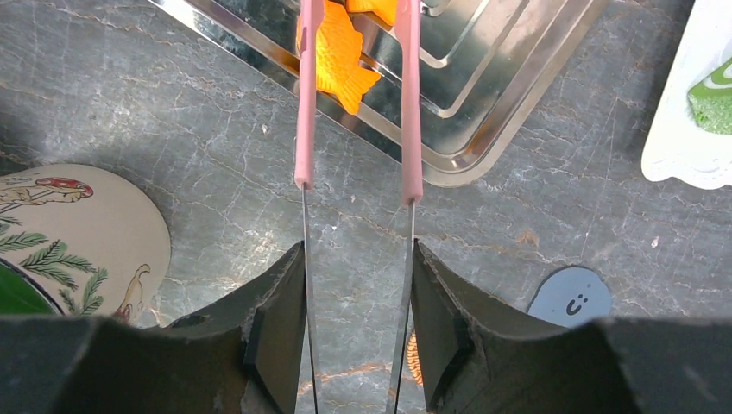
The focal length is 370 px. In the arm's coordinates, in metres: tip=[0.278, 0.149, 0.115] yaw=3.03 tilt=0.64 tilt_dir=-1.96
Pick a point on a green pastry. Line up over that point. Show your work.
Green pastry: pixel (709, 95)
Where the gripper would land: (330, 191)
Gap right in the image ≈ 0.265 m
Gap up in the image ≈ 0.062 m
Image right, in the arm's axes = (cos(yaw), sin(yaw)) = (cos(3.03), sin(3.03)) = (-0.994, 0.111)
Image up, in the arm's axes = (-sin(yaw), cos(yaw)) = (-0.111, -0.994)
Move = gap right × image right + gap up × image up = 0.265 × (-0.994, 0.111) + 0.062 × (-0.111, -0.994) = (-0.270, -0.032) m
Goal = tip + move = (0.278, 0.149) + (-0.270, -0.032) = (0.008, 0.117) m
Length of the move = √((-0.270)² + (-0.032)²) = 0.272 m
Lined up before the move (within 0.02 m)? 0.272 ≥ 0.02, so no
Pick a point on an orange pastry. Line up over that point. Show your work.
Orange pastry: pixel (343, 79)
Where the gripper would land: (330, 191)
Gap right in the image ≈ 0.007 m
Gap up in the image ≈ 0.070 m
Image right, in the arm's axes = (cos(yaw), sin(yaw)) = (cos(3.03), sin(3.03)) = (-0.994, 0.111)
Image up, in the arm's axes = (-sin(yaw), cos(yaw)) = (-0.111, -0.994)
Move = gap right × image right + gap up × image up = 0.007 × (-0.994, 0.111) + 0.070 × (-0.111, -0.994) = (-0.015, -0.069) m
Goal = tip + move = (0.278, 0.149) + (-0.015, -0.069) = (0.263, 0.080) m
Length of the move = √((-0.015)² + (-0.069)²) = 0.071 m
Lined up before the move (within 0.02 m)? 0.071 ≥ 0.02, so no
